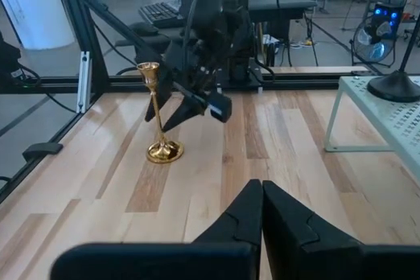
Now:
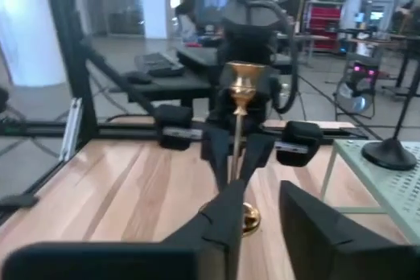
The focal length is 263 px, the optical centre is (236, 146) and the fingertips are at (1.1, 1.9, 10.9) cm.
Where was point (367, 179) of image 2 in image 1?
[371, 114]
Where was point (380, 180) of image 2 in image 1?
[384, 113]
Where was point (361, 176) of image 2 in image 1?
[366, 111]
